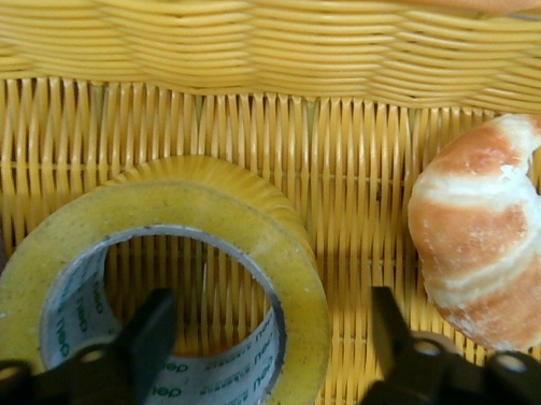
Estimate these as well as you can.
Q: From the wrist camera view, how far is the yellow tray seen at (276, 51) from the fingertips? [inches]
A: 3.8 in.
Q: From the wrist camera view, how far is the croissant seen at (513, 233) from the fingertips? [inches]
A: 3.6 in.
